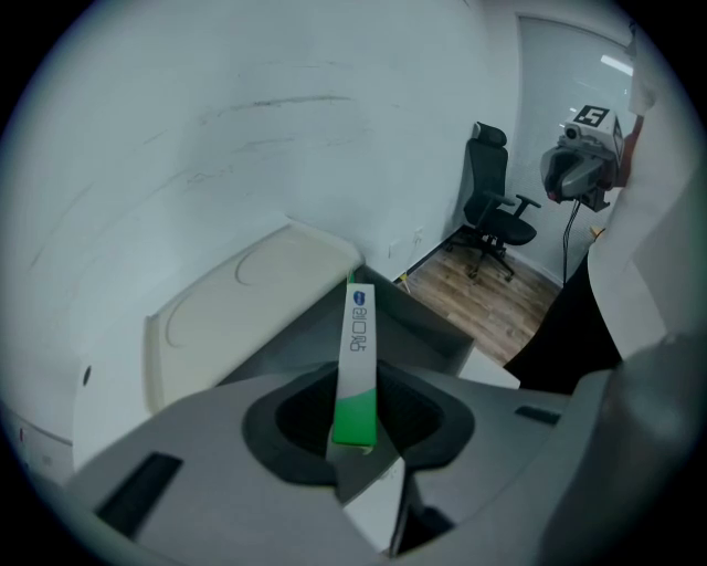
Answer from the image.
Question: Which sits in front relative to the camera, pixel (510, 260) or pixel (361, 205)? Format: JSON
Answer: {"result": "pixel (361, 205)"}

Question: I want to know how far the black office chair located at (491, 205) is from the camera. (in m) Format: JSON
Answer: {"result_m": 0.88}

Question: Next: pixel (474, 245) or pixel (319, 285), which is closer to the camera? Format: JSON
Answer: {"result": "pixel (319, 285)"}

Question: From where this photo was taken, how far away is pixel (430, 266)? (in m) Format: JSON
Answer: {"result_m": 1.29}

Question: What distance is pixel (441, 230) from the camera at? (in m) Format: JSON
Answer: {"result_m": 1.27}

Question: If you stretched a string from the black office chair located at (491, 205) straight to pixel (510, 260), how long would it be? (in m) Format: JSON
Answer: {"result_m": 0.82}

